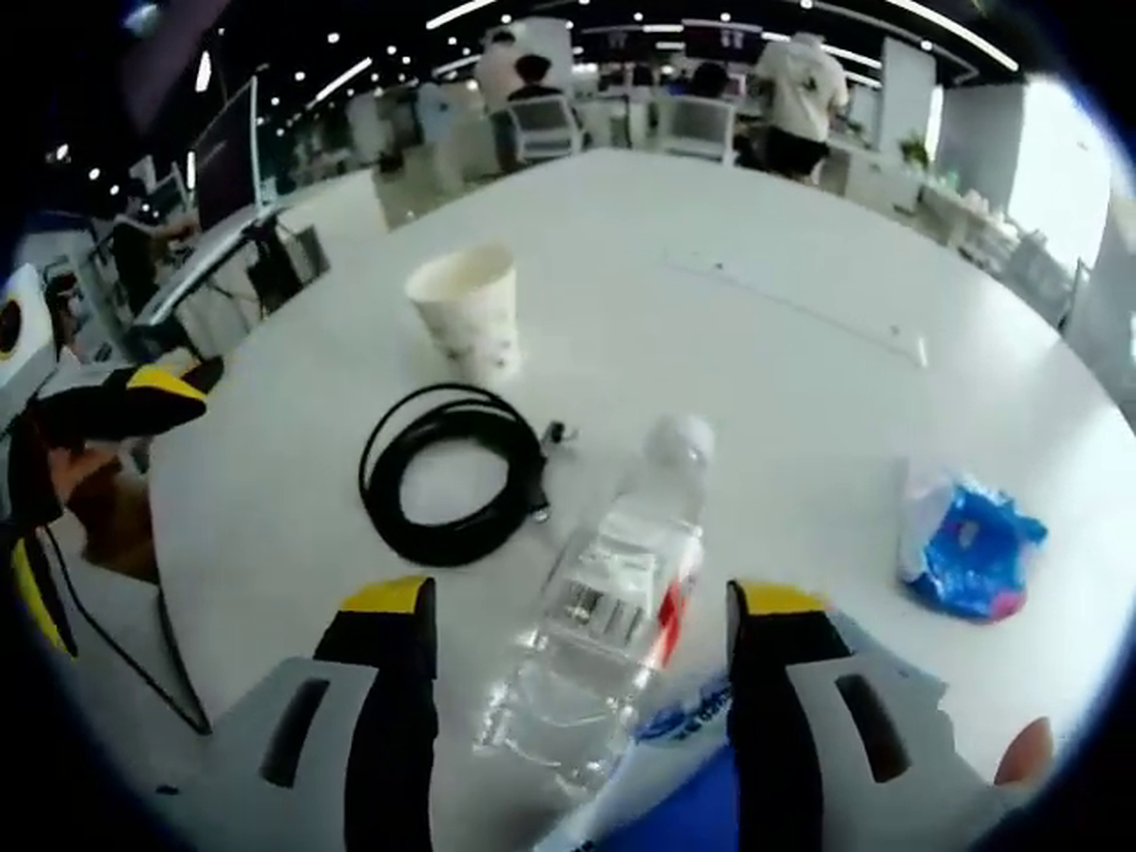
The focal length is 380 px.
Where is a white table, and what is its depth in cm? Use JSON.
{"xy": [797, 382], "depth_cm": 23.4}
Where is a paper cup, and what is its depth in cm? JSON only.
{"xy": [465, 306], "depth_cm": 20.0}
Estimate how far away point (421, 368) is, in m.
0.276
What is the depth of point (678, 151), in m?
1.814
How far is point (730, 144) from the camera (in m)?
1.633
